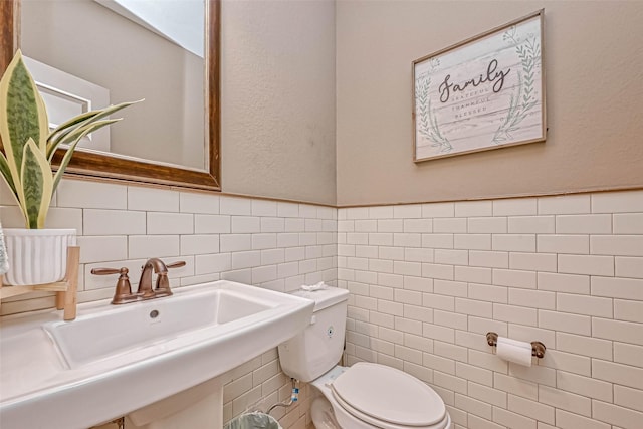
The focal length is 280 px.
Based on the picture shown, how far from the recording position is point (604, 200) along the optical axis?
1014mm

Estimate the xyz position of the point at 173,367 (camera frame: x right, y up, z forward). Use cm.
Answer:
(-25, -26, 48)

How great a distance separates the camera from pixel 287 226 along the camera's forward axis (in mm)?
1401

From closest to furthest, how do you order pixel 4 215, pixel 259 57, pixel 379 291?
pixel 4 215
pixel 259 57
pixel 379 291

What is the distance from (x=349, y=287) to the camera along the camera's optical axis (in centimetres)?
168

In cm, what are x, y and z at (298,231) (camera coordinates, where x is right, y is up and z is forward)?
(-12, -9, 146)

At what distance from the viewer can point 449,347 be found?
1.32m

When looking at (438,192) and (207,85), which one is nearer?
(207,85)

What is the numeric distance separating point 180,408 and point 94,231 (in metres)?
0.54

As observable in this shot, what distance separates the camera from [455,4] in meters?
1.34

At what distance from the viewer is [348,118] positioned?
1.72m

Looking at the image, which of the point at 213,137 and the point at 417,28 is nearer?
the point at 213,137

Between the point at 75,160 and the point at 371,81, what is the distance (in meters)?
1.43

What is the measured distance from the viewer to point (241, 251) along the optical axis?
3.91ft

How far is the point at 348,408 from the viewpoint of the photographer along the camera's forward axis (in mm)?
1062

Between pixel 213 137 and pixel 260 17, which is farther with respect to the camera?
pixel 260 17

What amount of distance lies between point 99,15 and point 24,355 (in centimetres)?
97

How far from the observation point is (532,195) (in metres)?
1.14

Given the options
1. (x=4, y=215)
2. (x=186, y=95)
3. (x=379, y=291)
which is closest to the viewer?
(x=4, y=215)

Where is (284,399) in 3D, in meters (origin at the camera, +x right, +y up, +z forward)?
(-0.17, -0.87, 1.33)

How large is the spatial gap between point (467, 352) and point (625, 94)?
3.81 ft

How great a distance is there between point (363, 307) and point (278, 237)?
672 millimetres

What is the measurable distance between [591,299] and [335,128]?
4.75 feet
